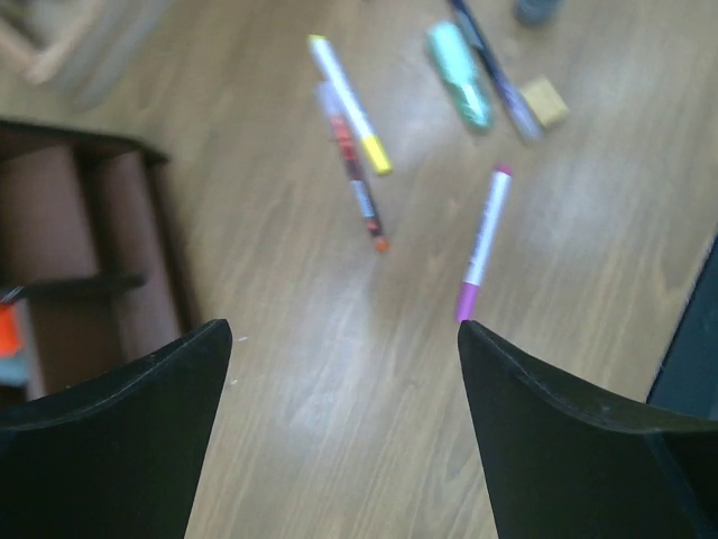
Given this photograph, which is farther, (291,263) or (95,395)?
(291,263)

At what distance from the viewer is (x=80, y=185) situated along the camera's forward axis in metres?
0.296

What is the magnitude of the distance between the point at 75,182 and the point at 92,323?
97mm

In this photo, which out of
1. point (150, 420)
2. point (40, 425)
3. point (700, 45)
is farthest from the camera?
point (700, 45)

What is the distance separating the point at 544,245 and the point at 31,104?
0.460m

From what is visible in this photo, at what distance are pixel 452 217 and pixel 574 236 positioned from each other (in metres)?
0.093

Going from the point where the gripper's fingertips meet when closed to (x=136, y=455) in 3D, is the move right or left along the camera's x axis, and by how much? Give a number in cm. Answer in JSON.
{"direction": "left", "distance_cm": 4.0}

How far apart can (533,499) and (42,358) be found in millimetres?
274

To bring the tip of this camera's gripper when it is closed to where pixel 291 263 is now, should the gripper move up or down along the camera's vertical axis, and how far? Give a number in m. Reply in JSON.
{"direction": "up", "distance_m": 0.028}

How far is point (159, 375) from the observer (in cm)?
9.9

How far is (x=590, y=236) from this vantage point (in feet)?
1.087

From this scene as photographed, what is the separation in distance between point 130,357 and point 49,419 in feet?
0.947

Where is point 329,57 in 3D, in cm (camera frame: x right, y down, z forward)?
(-2.6, -17.5, 35.3)

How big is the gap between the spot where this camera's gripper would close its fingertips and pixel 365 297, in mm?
204

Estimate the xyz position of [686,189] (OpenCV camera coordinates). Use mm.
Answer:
(241, -64, 323)

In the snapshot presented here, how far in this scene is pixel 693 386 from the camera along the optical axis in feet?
1.054

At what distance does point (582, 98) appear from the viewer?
1.090 ft

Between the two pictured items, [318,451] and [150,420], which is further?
[318,451]

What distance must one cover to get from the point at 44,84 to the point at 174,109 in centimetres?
9.3

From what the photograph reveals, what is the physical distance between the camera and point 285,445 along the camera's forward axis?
1.186ft

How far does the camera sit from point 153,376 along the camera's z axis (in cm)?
9.6

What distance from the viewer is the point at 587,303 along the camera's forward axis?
332mm

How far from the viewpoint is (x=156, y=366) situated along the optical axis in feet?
0.331

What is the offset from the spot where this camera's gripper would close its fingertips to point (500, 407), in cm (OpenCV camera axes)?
(4.1, 1.4, -4.1)

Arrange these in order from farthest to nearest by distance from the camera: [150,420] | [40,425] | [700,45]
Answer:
[700,45]
[150,420]
[40,425]

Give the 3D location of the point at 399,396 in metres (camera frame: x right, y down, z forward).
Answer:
(0.030, 0.097, 0.350)

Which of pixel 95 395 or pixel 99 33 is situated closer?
pixel 95 395
